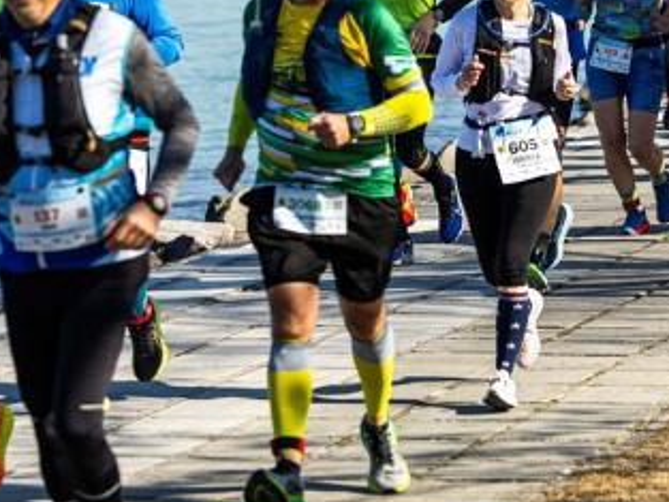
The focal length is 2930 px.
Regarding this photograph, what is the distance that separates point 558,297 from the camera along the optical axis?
1347cm

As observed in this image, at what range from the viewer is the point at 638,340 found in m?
12.2

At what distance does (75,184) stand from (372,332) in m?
1.88

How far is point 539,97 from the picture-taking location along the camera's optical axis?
11.0m

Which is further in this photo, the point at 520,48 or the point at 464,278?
the point at 464,278

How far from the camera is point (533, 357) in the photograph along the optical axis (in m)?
11.4

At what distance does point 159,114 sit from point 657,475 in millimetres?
2418

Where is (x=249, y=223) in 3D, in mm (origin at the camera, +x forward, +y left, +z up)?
(9266, 269, 88)

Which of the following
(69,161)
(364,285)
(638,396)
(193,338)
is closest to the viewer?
(69,161)

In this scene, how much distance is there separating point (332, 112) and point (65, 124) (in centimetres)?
154

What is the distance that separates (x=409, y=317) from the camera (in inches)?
519

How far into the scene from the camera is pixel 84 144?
767cm

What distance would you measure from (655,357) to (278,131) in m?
3.12

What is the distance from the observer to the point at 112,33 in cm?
772

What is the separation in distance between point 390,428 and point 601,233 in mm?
6465

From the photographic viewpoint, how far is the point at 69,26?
767 cm

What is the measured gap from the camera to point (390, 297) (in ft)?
45.1

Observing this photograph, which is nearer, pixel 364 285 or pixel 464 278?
pixel 364 285

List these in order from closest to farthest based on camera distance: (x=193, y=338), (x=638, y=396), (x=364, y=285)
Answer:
(x=364, y=285), (x=638, y=396), (x=193, y=338)

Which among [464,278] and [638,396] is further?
[464,278]

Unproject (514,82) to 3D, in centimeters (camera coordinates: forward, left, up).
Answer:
(1101, -67, 64)

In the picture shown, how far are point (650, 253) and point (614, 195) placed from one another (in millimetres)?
2410

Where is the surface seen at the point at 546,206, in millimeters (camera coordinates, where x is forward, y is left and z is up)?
(10855, -784, 166)
